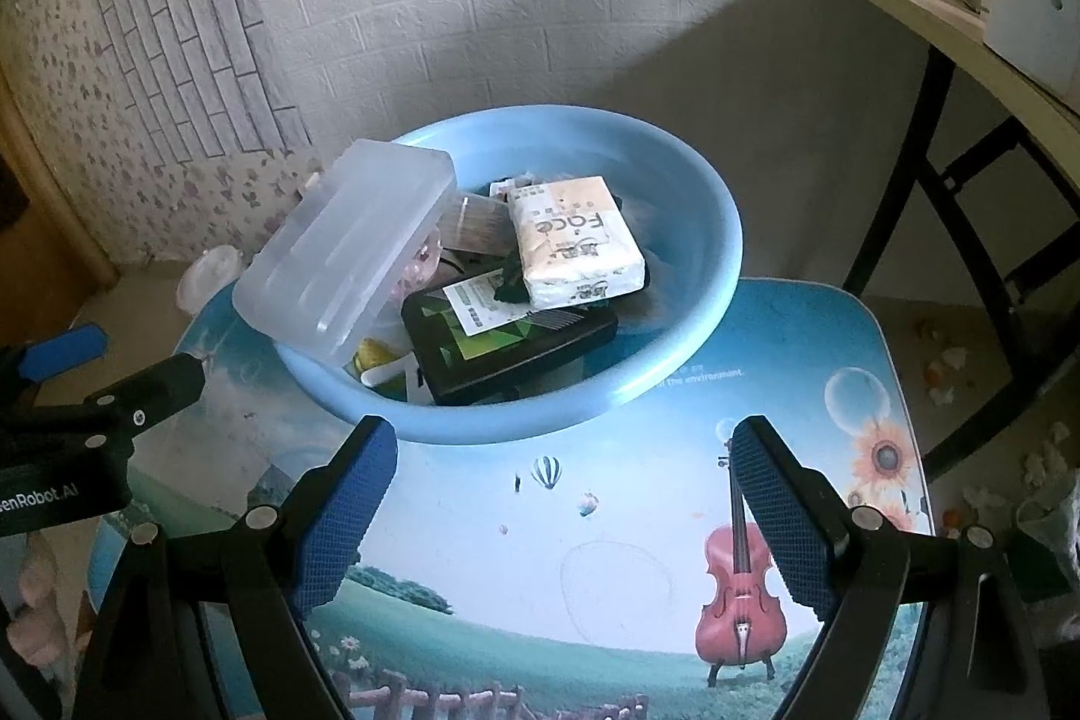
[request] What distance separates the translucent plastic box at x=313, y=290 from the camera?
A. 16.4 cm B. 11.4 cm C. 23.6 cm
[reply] A
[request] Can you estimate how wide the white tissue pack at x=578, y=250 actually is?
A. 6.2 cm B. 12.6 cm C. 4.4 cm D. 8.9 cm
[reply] C
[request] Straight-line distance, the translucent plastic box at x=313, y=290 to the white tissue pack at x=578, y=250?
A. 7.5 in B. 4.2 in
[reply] B
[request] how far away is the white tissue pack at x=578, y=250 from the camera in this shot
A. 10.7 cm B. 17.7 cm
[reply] B
